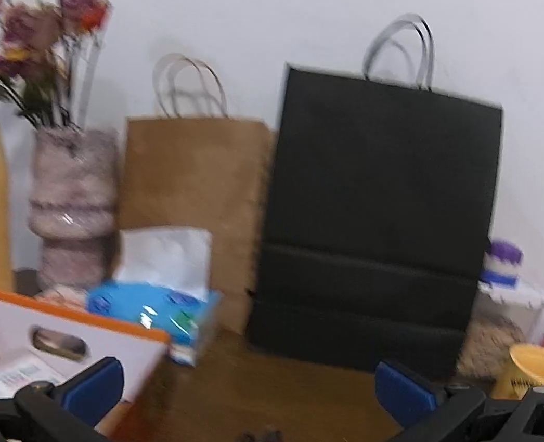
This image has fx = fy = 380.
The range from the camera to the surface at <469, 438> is 2.9 in.
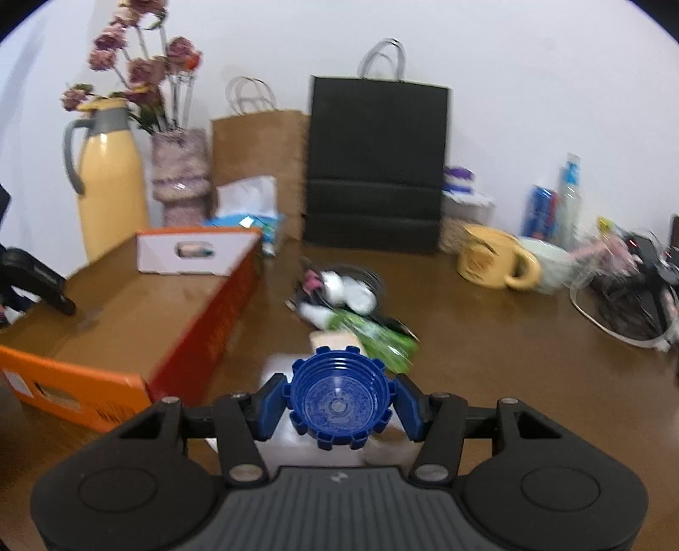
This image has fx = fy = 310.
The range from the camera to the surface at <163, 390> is 6.8 in.
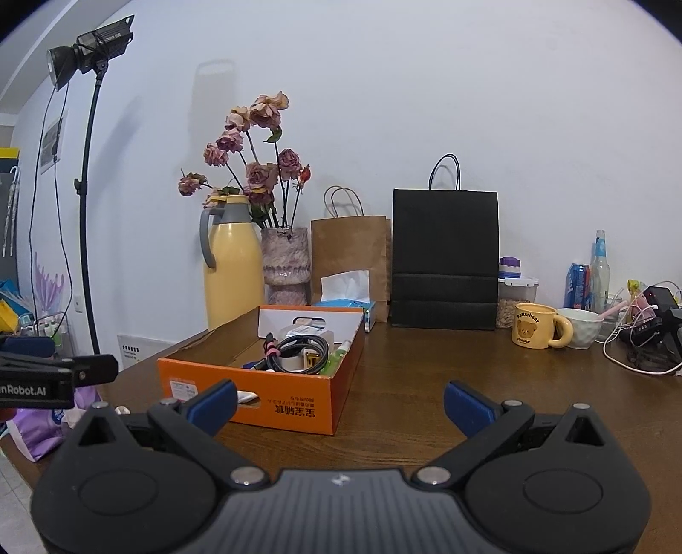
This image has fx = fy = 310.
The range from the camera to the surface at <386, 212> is 32.7 in.
